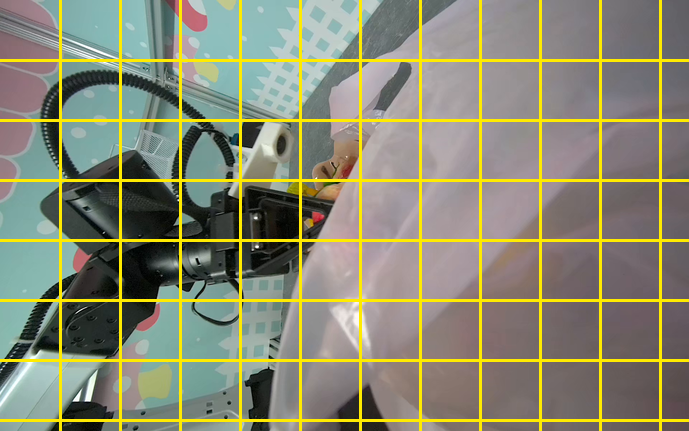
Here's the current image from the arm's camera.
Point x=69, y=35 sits 24.8 inches from the camera.
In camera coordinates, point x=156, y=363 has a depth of 23.9 inches.
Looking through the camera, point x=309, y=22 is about 23.7 inches away.
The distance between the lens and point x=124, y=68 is 27.2 inches.
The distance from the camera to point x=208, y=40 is 25.6 inches.
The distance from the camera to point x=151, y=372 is 23.5 inches.
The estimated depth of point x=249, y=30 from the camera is 24.4 inches.
